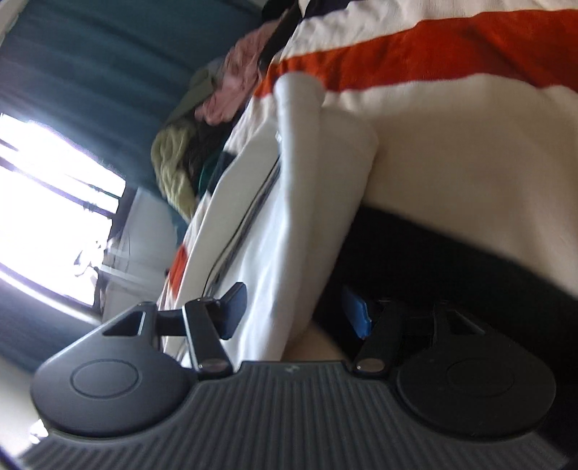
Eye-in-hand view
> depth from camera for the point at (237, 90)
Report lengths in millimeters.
Maybe 1019 millimeters.
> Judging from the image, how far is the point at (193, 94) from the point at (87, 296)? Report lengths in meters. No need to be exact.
Around 1.57 meters, point to point.
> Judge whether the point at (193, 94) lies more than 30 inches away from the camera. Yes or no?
Yes.
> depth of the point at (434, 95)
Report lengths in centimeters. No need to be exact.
About 16 centimeters.
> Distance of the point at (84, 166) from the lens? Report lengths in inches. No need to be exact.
Roughly 52 inches.
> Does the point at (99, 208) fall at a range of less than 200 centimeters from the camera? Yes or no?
Yes.
